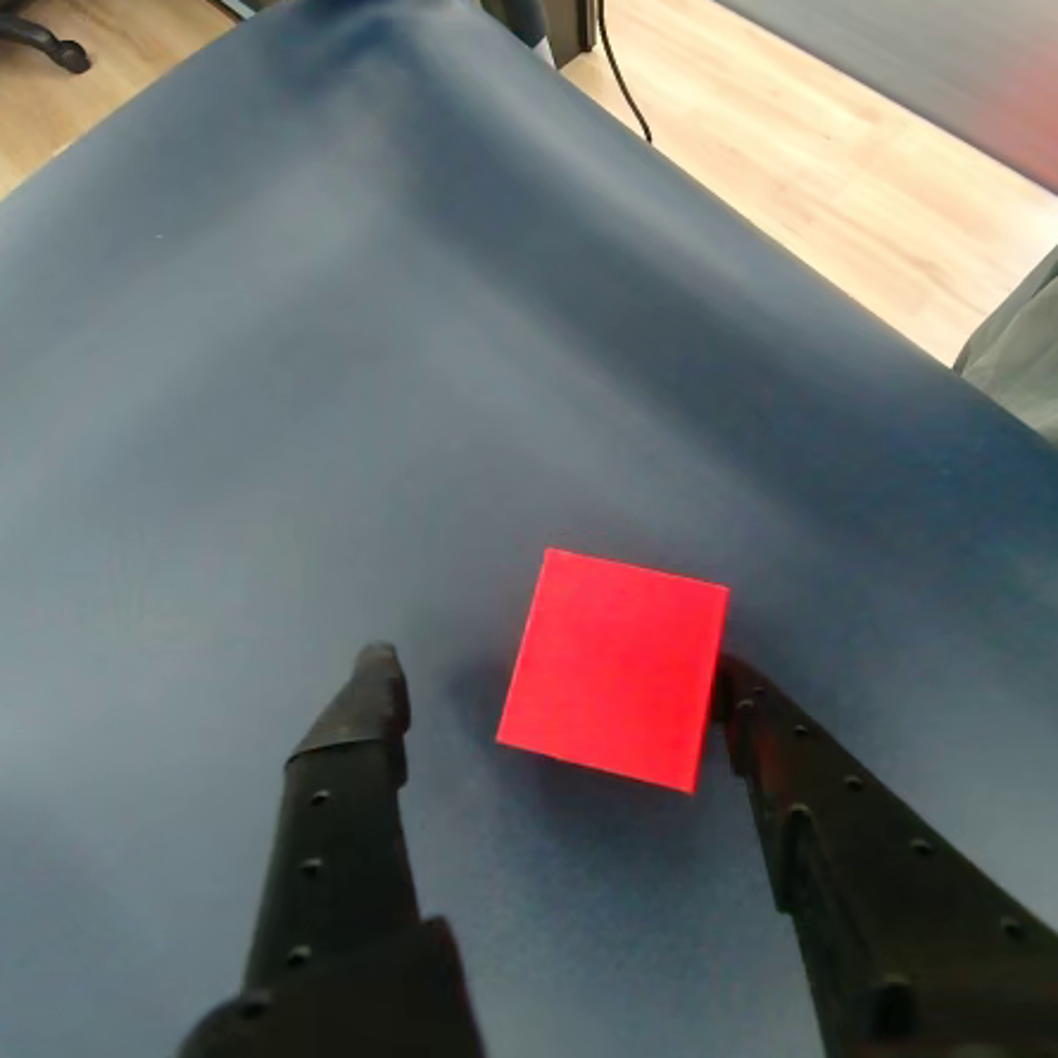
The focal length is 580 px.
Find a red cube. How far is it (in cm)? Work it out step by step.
Position in the image: (614, 669)
Edge pixels: (594, 768), (644, 567)
Size in pixels = √((644 - 594)² + (768 - 567)²) = 207 px
Real size ≈ 4.0 cm
Distance = focal length · real size / size in pixels = 580 · 4.0 / 207 = 11.2 cm
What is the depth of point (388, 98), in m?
0.19
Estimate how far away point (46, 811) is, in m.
0.14
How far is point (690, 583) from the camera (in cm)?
11.9
